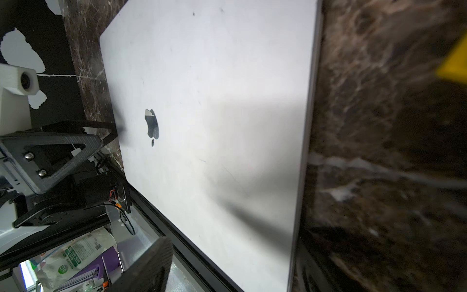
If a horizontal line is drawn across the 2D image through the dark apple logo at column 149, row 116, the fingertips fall below it.
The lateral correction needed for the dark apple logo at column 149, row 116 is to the left.
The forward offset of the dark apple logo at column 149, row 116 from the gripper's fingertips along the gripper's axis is 4.1 in.
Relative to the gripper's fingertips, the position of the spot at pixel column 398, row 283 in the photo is lower.
